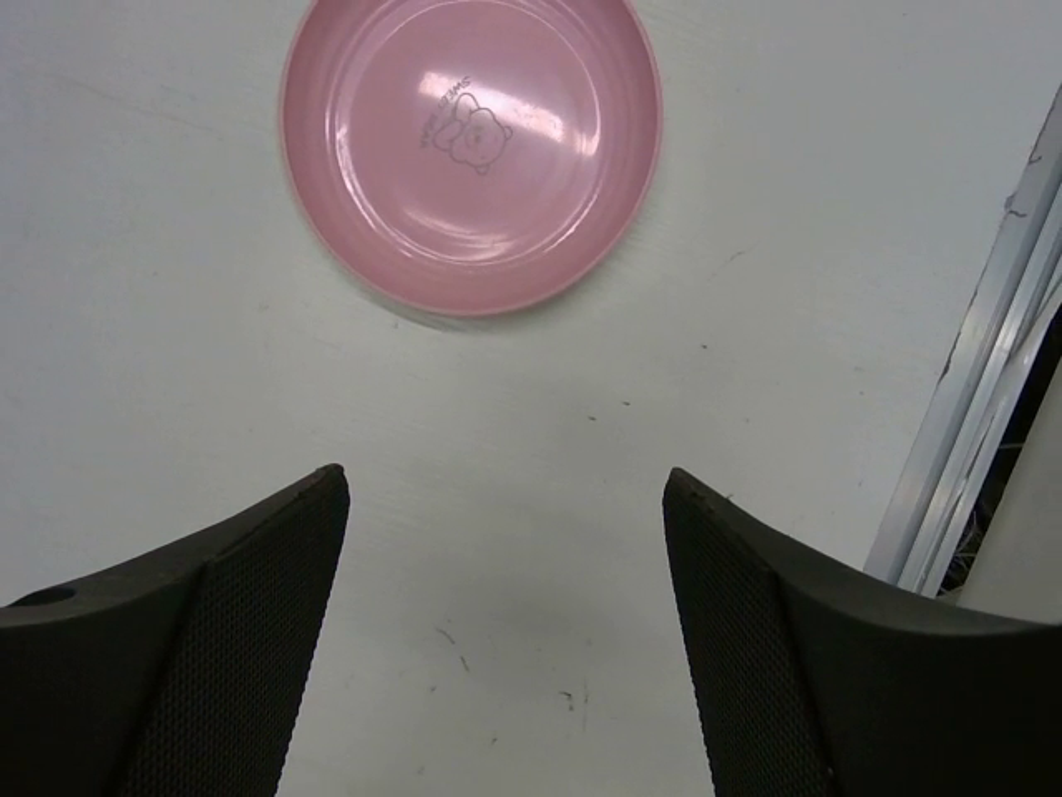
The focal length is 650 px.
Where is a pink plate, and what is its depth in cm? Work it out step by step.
Pixel: (473, 140)
Endpoints: (287, 157), (656, 157)
Apparent size = 656 - 287 = 369 px
Real size ≈ 19.9 cm
Depth = focal length × real size / apparent size = 650 × 19.9 / 369 = 35.1 cm
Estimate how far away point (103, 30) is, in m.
0.36
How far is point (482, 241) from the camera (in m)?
0.37
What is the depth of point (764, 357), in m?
0.39
